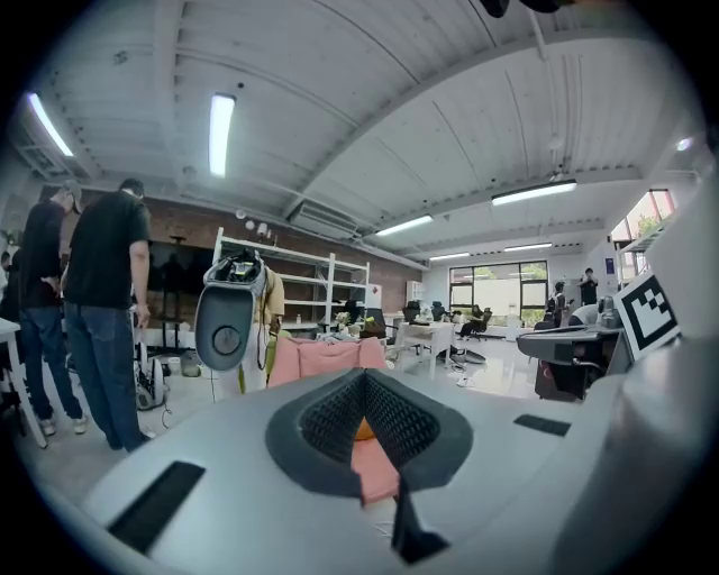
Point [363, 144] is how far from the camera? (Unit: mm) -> 1610
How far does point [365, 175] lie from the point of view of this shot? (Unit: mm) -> 2179
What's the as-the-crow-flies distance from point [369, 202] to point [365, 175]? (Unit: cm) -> 73
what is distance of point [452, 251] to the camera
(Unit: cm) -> 485
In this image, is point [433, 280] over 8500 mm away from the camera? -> no
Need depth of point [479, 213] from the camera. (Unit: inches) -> 111
